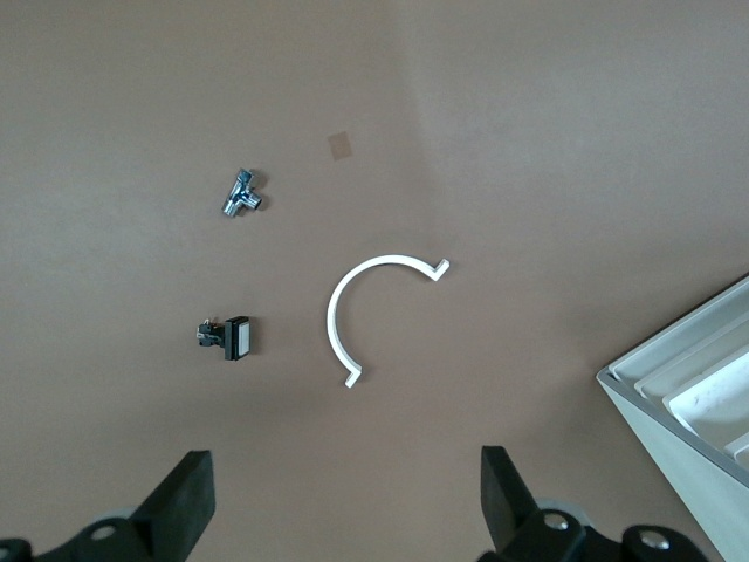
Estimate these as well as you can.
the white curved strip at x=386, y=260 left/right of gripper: Right.
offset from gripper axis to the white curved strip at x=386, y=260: 2 centimeters right, 6 centimeters up.
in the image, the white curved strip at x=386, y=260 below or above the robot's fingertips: Above.
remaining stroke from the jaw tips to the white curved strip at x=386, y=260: 40 centimeters.
